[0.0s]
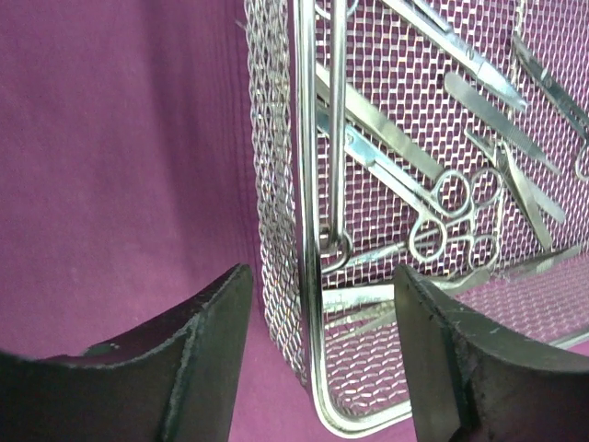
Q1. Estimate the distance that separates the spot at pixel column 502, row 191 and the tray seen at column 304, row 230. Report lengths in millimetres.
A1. 179

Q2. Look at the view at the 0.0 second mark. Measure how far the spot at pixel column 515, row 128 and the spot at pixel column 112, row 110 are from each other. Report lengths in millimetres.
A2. 220

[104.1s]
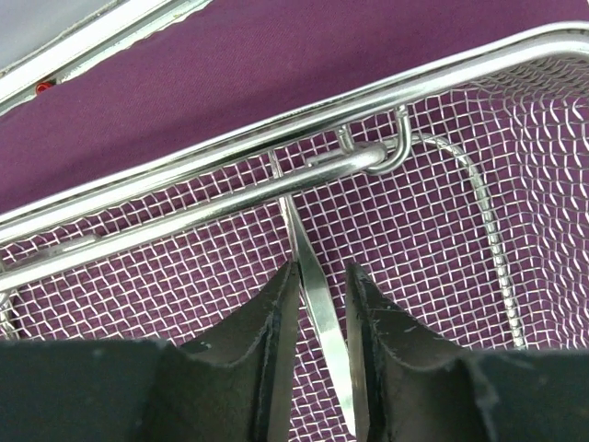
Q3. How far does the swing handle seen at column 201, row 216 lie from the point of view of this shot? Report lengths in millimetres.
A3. 99

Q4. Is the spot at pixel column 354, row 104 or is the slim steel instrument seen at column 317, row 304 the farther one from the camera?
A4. slim steel instrument seen at column 317, row 304

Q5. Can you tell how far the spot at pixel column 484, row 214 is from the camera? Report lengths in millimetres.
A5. 160

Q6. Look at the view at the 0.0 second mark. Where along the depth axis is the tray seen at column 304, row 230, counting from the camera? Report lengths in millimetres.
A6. 121

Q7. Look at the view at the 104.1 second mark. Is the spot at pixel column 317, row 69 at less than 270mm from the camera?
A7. Yes

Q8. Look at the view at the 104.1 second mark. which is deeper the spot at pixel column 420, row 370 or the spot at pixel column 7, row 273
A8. spot at pixel column 7, row 273

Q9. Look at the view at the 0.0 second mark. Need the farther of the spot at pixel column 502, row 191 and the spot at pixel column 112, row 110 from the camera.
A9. spot at pixel column 502, row 191

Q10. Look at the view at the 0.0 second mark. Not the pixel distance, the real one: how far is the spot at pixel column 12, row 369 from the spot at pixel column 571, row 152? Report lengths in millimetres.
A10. 318

